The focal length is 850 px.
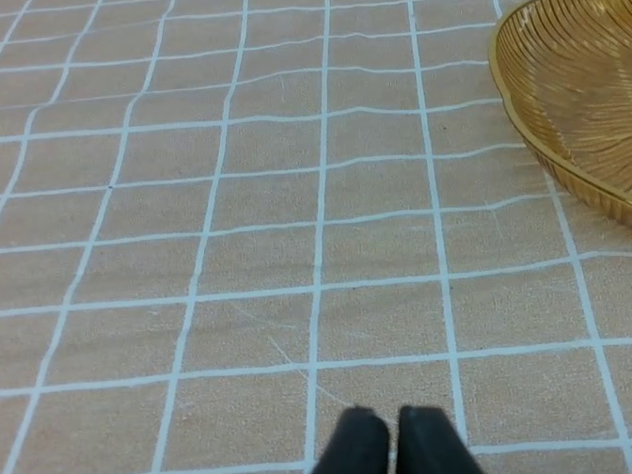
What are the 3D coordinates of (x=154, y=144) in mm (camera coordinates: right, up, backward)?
(-76, 44, -409)

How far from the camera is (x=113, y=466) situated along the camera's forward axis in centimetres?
27.0

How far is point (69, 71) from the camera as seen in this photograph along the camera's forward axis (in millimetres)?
477

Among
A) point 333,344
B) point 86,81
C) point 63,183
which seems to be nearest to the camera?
point 333,344

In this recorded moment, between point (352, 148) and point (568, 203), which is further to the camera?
point (352, 148)

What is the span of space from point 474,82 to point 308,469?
0.229m

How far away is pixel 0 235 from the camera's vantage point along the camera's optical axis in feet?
1.219

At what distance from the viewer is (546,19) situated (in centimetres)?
39.2

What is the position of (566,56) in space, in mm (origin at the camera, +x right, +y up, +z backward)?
(117, 84, -393)

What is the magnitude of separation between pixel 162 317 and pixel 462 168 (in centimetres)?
14.0

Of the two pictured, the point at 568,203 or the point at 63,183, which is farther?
the point at 63,183

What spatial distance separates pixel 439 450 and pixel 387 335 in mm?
196

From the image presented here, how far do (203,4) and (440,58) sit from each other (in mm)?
164

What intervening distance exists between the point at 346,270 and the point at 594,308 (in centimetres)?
9.2

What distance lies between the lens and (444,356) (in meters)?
0.282

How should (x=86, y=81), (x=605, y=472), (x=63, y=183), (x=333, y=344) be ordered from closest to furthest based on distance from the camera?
1. (x=605, y=472)
2. (x=333, y=344)
3. (x=63, y=183)
4. (x=86, y=81)

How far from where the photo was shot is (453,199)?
346 mm

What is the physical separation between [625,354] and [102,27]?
1.210 feet

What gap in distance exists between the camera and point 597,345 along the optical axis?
0.276 m

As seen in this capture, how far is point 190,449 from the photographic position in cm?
27.0

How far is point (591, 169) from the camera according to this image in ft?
1.121

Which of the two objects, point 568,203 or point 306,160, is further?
point 306,160

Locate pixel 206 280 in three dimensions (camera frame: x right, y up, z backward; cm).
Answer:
(-4.2, -1.7, -33.0)
